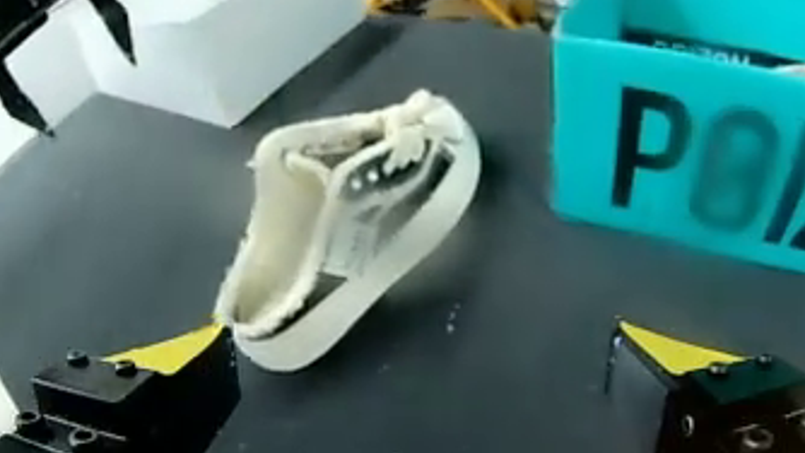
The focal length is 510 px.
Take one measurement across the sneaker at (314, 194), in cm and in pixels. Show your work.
Real span ≈ 14.1 cm
Edge pixels: (260, 139), (398, 280)
Span in the image = sqrt((398 - 260)^2 + (280 - 139)^2) = 197 px
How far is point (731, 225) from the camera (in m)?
0.307
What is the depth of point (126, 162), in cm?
55.5
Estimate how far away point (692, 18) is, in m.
0.490
